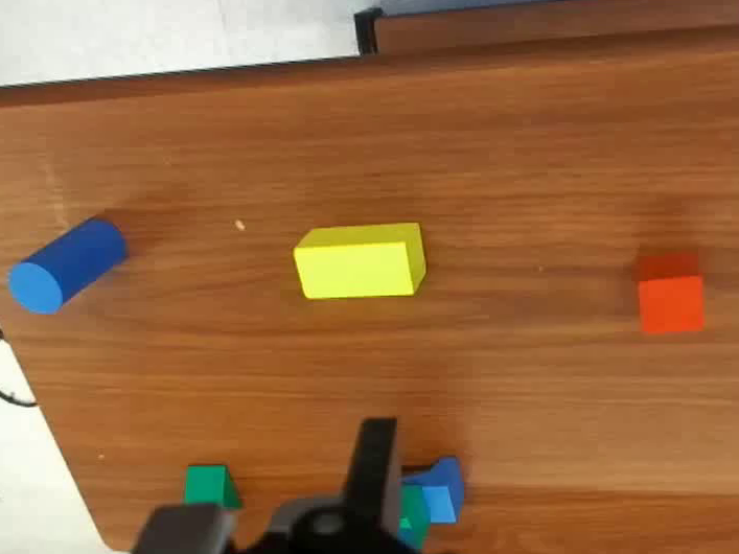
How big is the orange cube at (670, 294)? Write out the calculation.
Physical span: about 4.0 cm
Opposite edges: (667, 254), (674, 331)
Span in the image = sqrt((674 - 667)^2 + (331 - 254)^2) = 77 px
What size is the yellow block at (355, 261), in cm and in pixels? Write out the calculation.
Physical span: about 6.5 cm
Opposite edges: (295, 265), (424, 258)
Span in the image = sqrt((424 - 295)^2 + (265 - 258)^2) = 129 px
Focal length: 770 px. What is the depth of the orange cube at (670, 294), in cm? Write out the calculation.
Depth = focal length * physical span / span in the image = 770 * 4.0 / 77 = 40.0 cm
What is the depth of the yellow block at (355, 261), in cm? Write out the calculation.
Depth = focal length * physical span / span in the image = 770 * 6.5 / 129 = 38.8 cm
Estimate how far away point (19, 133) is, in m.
0.411
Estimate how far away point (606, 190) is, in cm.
37.5
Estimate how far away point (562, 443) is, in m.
0.461
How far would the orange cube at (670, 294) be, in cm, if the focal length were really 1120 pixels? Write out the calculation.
Depth = focal length * physical span / span in the image = 1120 * 4.0 / 77 = 58.2 cm
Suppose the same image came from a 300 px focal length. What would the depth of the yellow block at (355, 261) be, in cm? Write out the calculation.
Depth = focal length * physical span / span in the image = 300 * 6.5 / 129 = 15.1 cm
